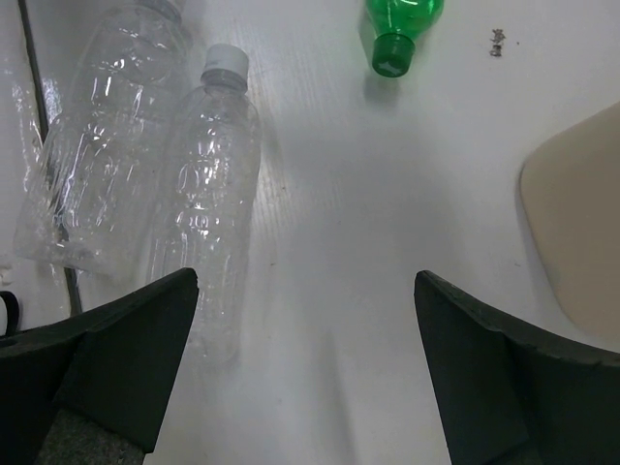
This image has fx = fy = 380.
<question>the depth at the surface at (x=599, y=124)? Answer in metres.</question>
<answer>~0.255 metres</answer>
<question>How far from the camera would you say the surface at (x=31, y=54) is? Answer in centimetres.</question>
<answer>~27.7 centimetres</answer>
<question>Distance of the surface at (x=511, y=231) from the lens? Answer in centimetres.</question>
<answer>~32.9 centimetres</answer>
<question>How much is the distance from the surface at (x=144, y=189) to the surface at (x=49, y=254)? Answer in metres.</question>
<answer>~0.077 metres</answer>
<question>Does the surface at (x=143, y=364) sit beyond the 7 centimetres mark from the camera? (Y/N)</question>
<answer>Y</answer>
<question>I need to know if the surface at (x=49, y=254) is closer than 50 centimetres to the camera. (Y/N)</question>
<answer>Y</answer>
